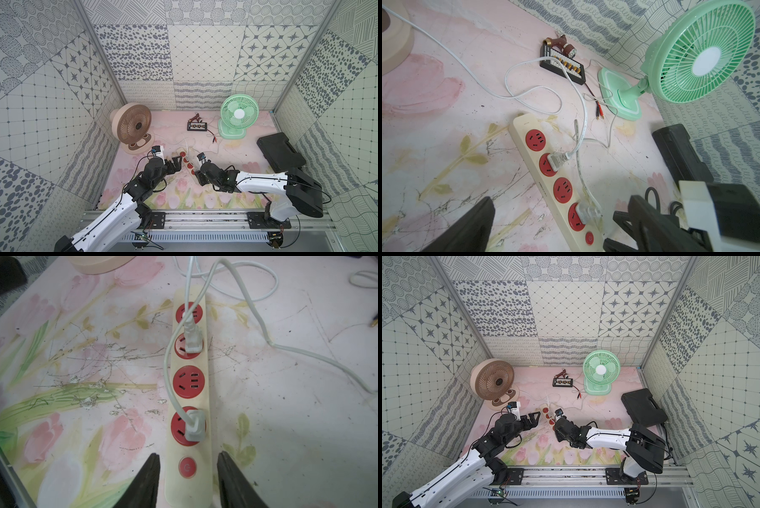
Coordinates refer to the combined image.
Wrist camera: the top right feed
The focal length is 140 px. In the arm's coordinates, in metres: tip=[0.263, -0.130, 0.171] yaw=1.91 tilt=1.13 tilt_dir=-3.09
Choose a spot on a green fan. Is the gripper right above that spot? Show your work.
Green fan: at (706, 63)
Going straight down, the gripper lands at: (507, 214)
Error right in the image ≈ 0.340 m
Error up in the image ≈ 0.279 m
Image right, in the arm's axes = (cos(yaw), sin(yaw)) = (cos(1.91), sin(1.91)) = (-0.333, 0.943)
Image up, in the arm's axes = (-sin(yaw), cos(yaw)) = (-0.943, -0.333)
Move = error right * image right + error up * image up = 0.340 * (-0.333, 0.943) + 0.279 * (-0.943, -0.333) = (-0.376, 0.228) m
Target = tip + move = (0.263, -0.130) + (-0.376, 0.228) = (-0.113, 0.098) m
Length of the move = sqrt((-0.376)^2 + 0.228^2) = 0.440 m
Lined up (within 0.02 m)? 0.440 >= 0.02, so no
